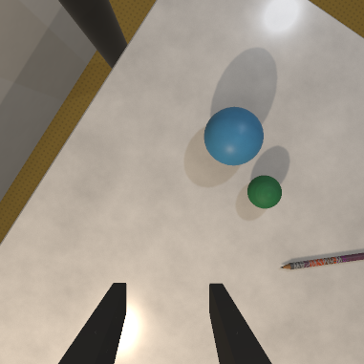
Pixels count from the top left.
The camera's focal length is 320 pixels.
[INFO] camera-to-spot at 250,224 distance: 16.4 inches.
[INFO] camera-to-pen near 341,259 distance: 16.5 inches.
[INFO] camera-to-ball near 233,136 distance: 13.1 inches.
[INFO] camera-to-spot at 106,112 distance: 15.3 inches.
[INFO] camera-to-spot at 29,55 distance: 33.6 inches.
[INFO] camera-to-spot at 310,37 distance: 15.3 inches.
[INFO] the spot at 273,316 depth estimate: 17.0 inches.
